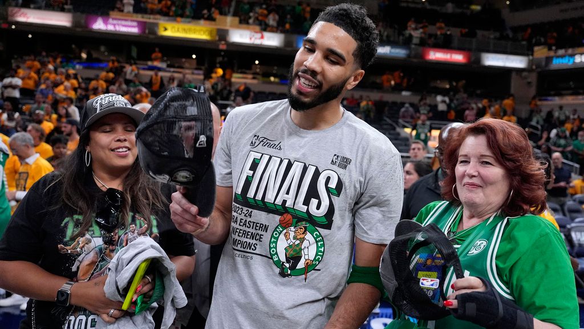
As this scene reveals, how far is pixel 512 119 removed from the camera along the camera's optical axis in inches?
709

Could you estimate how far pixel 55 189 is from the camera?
6.26 feet

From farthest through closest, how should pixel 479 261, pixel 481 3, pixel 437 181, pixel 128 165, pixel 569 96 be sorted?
1. pixel 481 3
2. pixel 569 96
3. pixel 437 181
4. pixel 128 165
5. pixel 479 261

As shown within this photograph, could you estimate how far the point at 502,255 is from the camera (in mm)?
1606

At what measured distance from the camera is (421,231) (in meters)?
1.59

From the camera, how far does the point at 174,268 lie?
174 cm

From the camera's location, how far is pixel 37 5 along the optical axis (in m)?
19.4

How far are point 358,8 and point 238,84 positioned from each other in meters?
20.1

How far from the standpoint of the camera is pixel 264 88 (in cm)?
2239

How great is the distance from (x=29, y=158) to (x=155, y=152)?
436 cm

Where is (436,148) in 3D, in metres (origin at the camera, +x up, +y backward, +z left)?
(0.12, -3.77, -1.05)

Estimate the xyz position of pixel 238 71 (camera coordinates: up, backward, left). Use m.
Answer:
(4.38, -24.39, 2.53)

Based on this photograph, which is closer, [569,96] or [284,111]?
[284,111]

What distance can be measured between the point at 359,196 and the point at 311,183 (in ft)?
0.56

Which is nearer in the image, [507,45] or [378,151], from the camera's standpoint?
[378,151]

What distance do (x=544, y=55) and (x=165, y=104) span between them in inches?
1001

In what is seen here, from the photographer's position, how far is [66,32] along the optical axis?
72.2 ft

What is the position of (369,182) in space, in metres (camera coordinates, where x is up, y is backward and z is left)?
(-0.06, -1.70, -0.26)

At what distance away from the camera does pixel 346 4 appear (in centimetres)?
179

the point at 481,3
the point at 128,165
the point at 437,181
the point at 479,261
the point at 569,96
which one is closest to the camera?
the point at 479,261

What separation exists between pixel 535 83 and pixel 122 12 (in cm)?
1934

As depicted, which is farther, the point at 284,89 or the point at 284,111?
the point at 284,89

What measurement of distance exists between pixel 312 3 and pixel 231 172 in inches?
974
